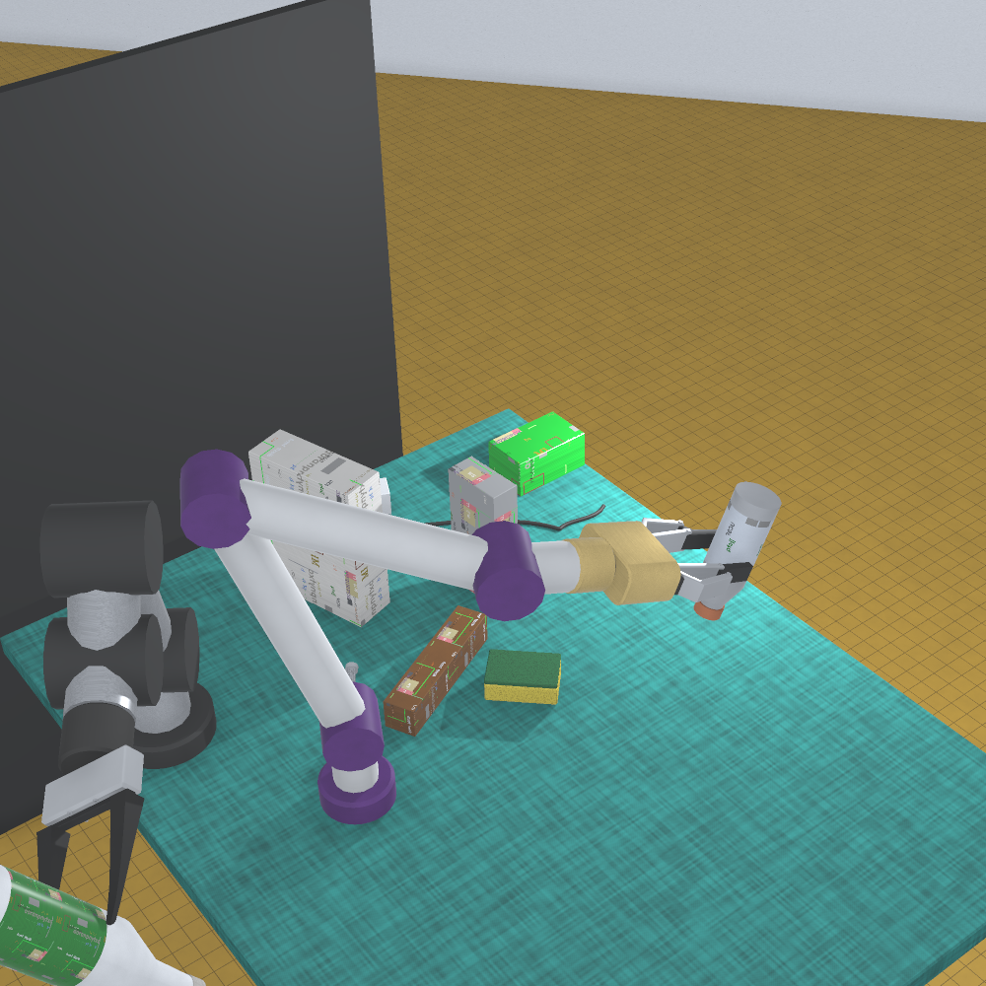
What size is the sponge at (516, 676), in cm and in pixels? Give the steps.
True size: about 8.7 cm
Edge pixels: (485, 674), (559, 679)
Size in the image = sqrt((559 - 485)^2 + (679 - 674)^2) = 74 px
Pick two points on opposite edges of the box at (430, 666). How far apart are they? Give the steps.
True size: about 5.2 cm
Edge pixels: (418, 657), (453, 683)
Size in the image = sqrt((453 - 418)^2 + (683 - 657)^2) = 44 px
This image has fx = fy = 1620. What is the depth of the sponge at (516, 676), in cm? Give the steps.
Depth = focal length * true size / size in the image = 1620 * 8.7 / 74 = 190.5 cm
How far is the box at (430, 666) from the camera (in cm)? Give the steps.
Depth = focal length * true size / size in the image = 1620 * 5.2 / 44 = 191.5 cm
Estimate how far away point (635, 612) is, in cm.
203.4
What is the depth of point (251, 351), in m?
2.47
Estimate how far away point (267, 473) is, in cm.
197.3
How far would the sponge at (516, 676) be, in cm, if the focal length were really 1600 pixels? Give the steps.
Depth = focal length * true size / size in the image = 1600 * 8.7 / 74 = 188.1 cm
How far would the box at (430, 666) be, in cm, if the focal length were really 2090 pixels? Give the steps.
Depth = focal length * true size / size in the image = 2090 * 5.2 / 44 = 247.0 cm
